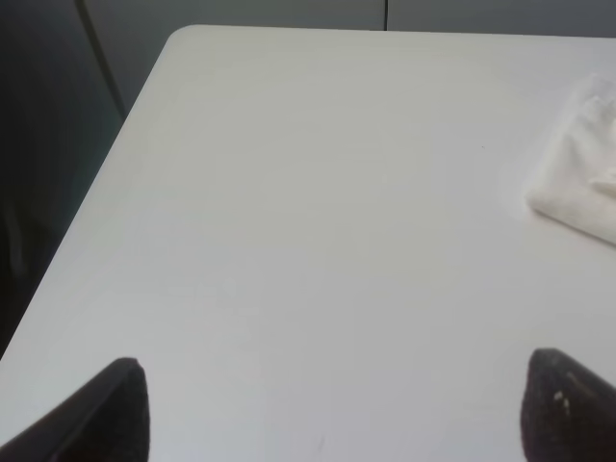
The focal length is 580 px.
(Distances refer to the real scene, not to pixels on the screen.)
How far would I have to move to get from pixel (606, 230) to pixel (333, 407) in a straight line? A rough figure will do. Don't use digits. twenty-five centimetres
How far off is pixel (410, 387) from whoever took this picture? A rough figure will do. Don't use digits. thirty-nine centimetres
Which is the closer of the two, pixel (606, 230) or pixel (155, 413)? pixel (155, 413)
